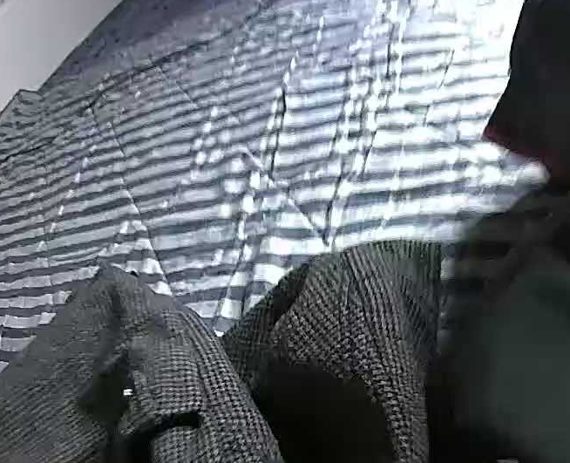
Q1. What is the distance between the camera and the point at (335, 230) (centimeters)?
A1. 30.9 centimeters

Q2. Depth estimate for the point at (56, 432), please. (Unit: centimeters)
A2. 22.2 centimeters

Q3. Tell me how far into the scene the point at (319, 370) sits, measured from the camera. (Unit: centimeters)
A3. 18.5 centimeters

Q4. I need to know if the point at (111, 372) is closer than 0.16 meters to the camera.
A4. no

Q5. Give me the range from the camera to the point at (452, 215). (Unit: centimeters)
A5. 27.4 centimeters

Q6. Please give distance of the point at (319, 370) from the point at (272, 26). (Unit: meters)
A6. 0.453 meters

